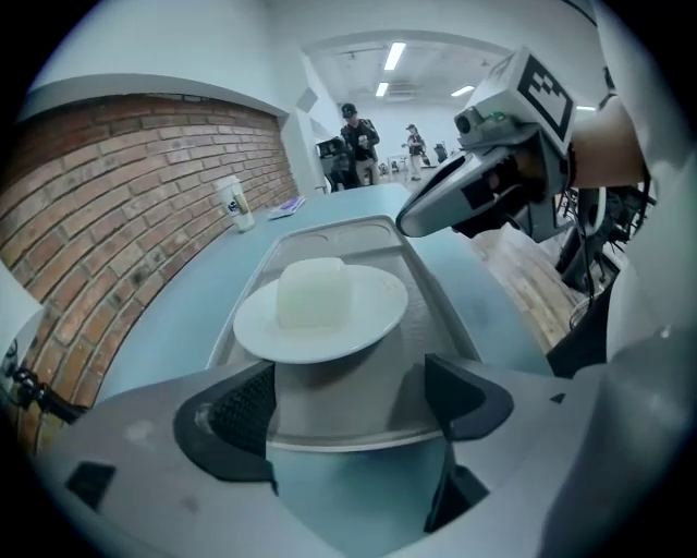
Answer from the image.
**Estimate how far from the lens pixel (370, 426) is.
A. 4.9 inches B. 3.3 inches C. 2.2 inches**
B

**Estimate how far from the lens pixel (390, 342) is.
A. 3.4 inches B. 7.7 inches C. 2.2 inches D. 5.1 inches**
D

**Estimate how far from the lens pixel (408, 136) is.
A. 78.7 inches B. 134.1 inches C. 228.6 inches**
B

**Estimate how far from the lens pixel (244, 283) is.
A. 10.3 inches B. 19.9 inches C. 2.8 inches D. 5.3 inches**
A

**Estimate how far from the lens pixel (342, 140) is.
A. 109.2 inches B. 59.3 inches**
B

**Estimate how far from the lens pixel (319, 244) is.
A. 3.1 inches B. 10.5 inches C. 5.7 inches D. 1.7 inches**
B

